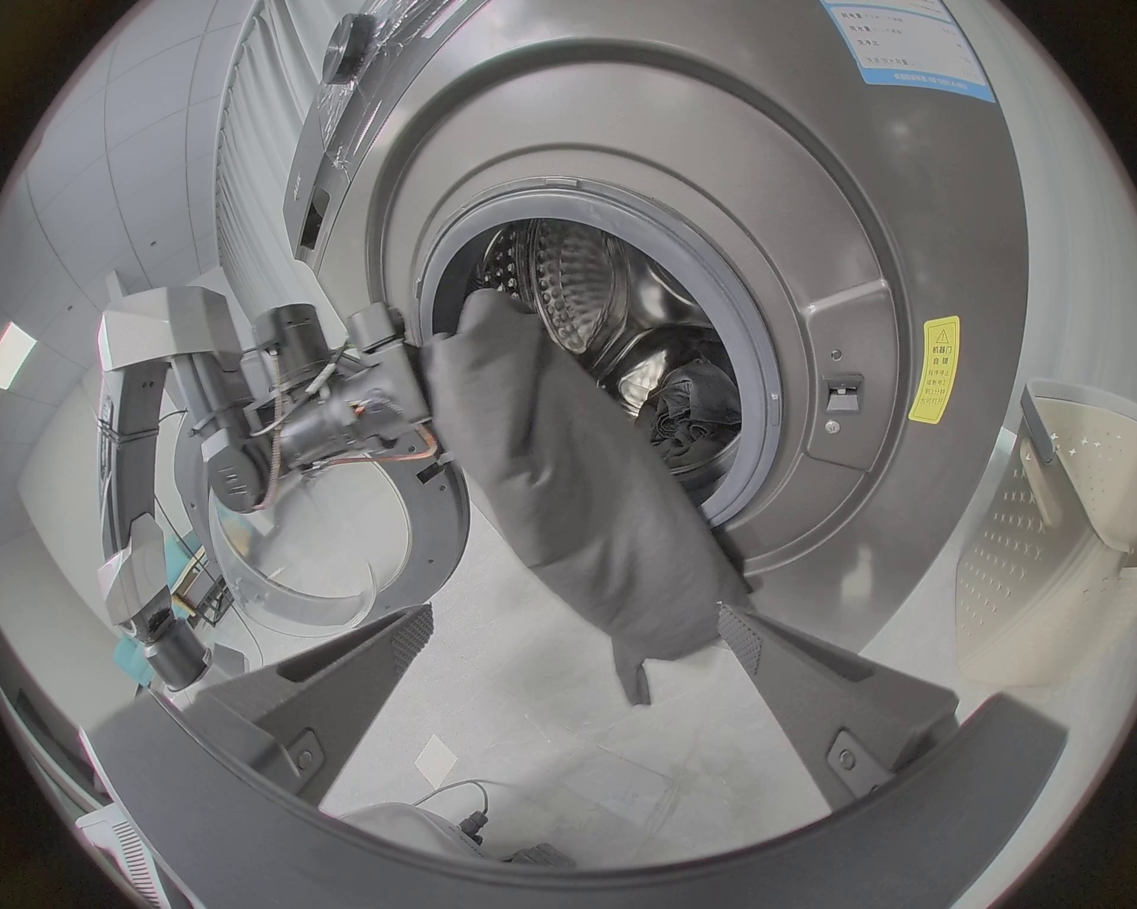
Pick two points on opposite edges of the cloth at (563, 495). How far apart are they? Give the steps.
Real size ≈ 11.9 cm
Edges: (506, 540), (642, 435)
Size in pixels = √((642 − 506)² + (540 − 435)²) = 172 px
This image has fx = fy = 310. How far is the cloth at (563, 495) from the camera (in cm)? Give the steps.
Distance from the camera = focal length × real size / size in pixels = 310 × 11.9 / 172 = 21.4 cm
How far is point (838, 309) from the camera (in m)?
0.103
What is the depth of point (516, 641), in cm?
59.8
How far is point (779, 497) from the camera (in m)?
0.189
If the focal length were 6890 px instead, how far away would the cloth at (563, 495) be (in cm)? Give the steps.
Distance from the camera = focal length × real size / size in pixels = 6890 × 11.9 / 172 = 476.7 cm
